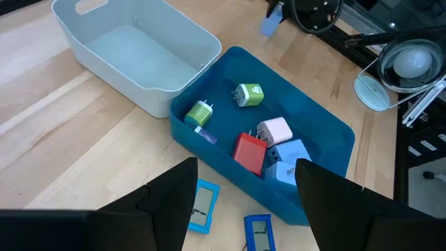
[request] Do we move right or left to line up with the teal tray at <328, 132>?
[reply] Right.
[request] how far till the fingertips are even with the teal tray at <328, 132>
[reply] 27.9 centimetres.
